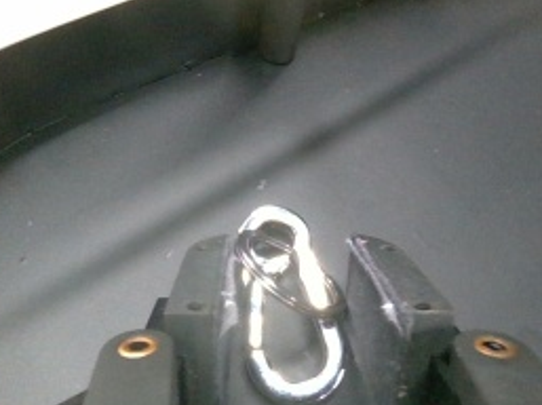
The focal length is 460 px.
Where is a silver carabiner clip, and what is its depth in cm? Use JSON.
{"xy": [287, 252], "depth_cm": 10.4}
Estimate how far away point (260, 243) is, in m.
0.105
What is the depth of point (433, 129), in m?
0.148
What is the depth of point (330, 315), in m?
0.097
